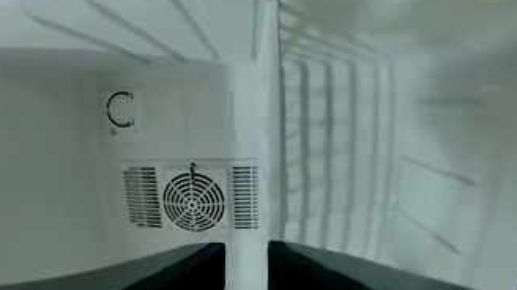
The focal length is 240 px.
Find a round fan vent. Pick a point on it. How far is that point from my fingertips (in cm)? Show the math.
Where the fingertips would meet: at (229, 234), depth: about 10.7 cm
Round fan vent: at (193, 197), depth: about 29.1 cm
Forward = object depth - fingertip depth = 29.1 - 10.7 = 18.4 cm
Right of the fingertips: about -5.8 cm
Down from the fingertips: about 4.2 cm
Distance = sqrt(forward^2 + right^2 + down^2) = sqrt(18.4^2 + (-5.8)^2 + 4.2^2) = 19.7 cm
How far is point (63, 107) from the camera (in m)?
0.228
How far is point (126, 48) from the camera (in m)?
0.185
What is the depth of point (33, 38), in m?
0.127
